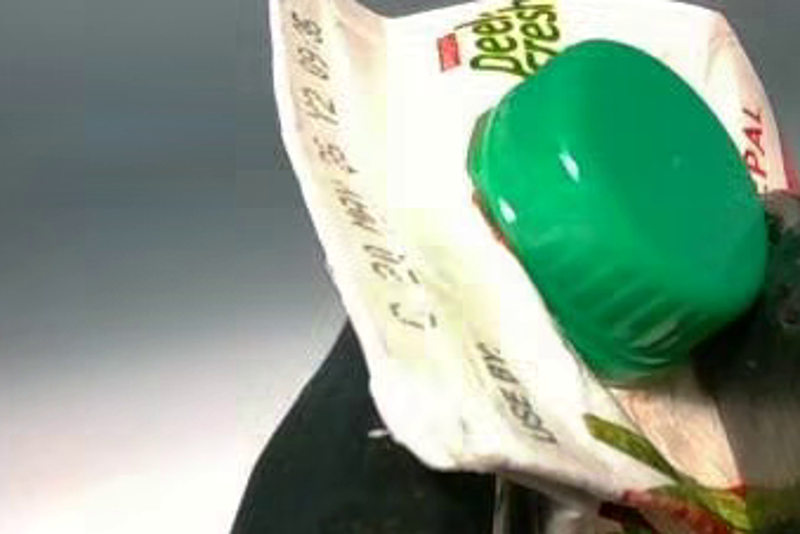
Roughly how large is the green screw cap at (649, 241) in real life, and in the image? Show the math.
Actual size: about 2.7 cm
Edges: (539, 70), (709, 334)
Size in the image = sqrt((709 - 539)^2 + (334 - 70)^2) = 314 px
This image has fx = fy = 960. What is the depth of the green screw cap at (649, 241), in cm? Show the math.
Distance from the camera = focal length * actual size / size in the image = 960 * 2.7 / 314 = 8.3 cm
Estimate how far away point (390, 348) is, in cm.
6.4
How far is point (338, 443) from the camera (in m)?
0.062
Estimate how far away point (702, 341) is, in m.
0.083
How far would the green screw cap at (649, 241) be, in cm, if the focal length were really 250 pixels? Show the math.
Distance from the camera = focal length * actual size / size in the image = 250 * 2.7 / 314 = 2.1 cm
